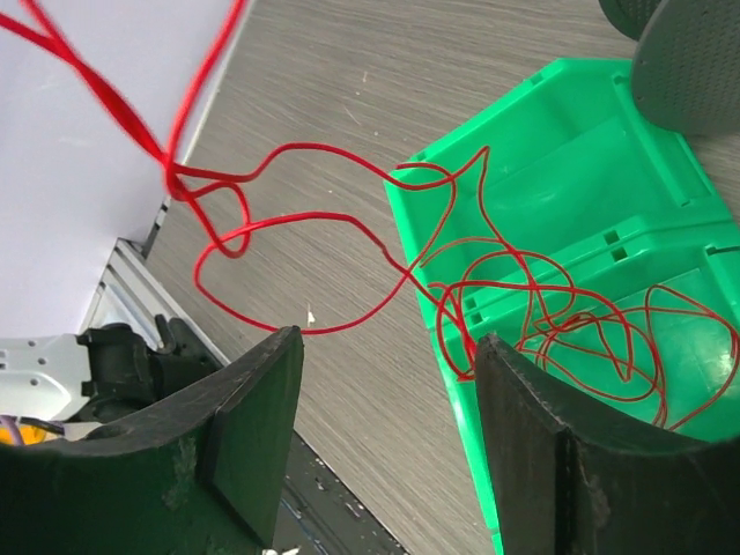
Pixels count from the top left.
far object point (415,39) vs point (79,227): point (79,227)
viewer distance to point (694,47) (cm): 20.6
point (518,130) z-depth (cm): 33.1
camera range to point (303,163) (cm): 53.9
